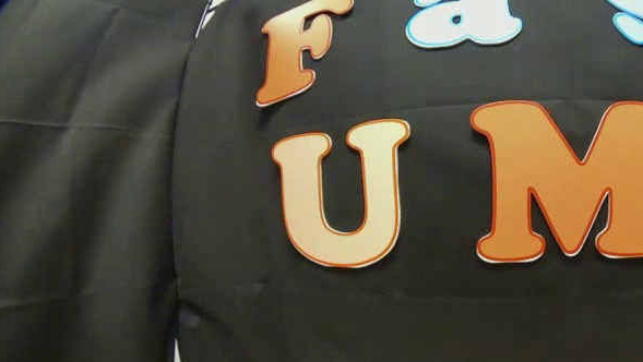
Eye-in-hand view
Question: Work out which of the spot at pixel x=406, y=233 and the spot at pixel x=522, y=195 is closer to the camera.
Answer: spot at pixel x=522, y=195

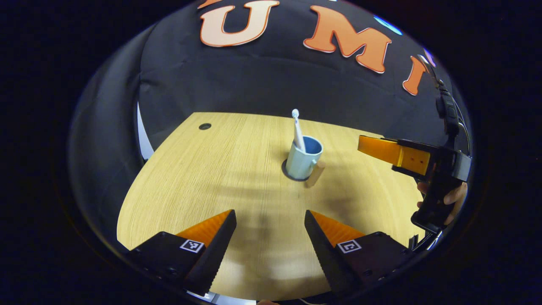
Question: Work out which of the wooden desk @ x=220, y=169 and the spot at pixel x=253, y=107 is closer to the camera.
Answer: wooden desk @ x=220, y=169

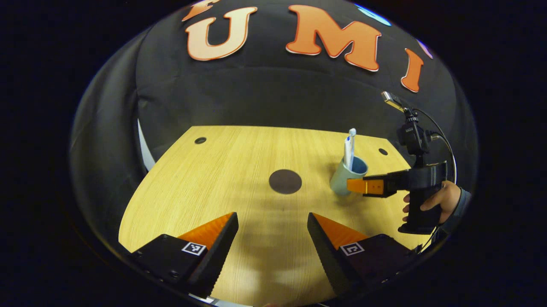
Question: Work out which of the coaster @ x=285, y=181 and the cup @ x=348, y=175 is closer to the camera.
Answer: cup

